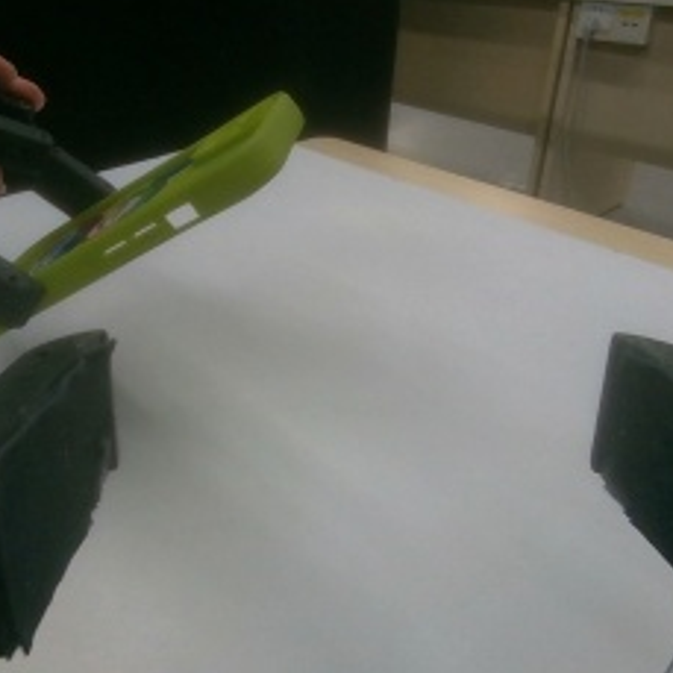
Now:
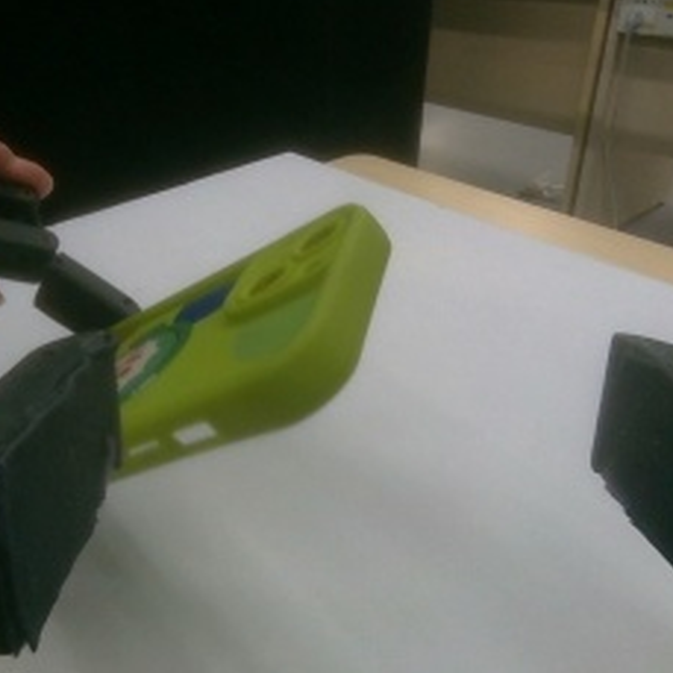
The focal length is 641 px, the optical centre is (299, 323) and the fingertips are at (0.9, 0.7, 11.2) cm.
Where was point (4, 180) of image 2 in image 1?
[9, 92]
